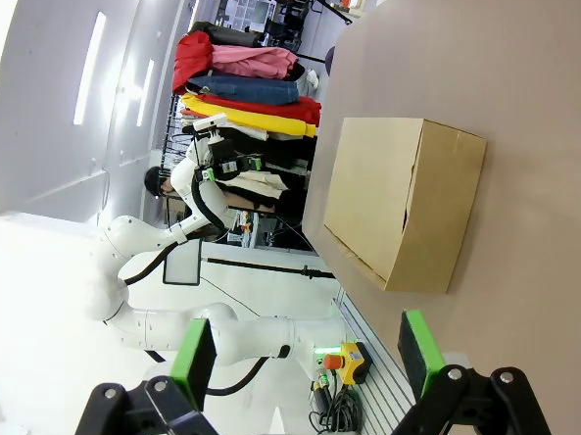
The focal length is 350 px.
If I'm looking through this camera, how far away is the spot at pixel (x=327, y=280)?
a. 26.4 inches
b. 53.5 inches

b.

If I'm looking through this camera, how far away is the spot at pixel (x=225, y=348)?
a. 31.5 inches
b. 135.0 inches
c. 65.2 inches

a.

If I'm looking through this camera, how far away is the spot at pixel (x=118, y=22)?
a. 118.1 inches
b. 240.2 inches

a.

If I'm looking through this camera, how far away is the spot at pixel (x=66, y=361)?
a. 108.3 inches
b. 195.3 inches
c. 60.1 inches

c.

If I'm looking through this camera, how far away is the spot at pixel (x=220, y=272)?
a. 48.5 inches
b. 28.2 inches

a.

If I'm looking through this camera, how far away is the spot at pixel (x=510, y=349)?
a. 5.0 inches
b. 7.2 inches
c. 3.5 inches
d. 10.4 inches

d.

